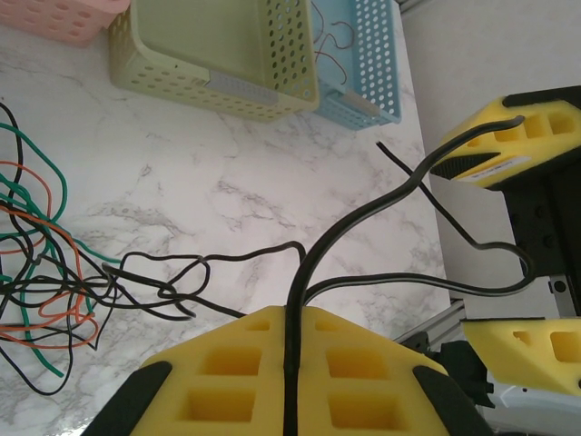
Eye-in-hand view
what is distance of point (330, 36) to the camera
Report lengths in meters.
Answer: approximately 0.589 m
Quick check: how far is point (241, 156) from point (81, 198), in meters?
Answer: approximately 0.184 m
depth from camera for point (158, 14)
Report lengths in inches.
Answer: approximately 14.5 in
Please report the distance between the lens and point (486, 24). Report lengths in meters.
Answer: approximately 0.756 m
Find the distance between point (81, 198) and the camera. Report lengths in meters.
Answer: approximately 0.297 m
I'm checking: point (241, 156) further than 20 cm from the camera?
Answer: yes
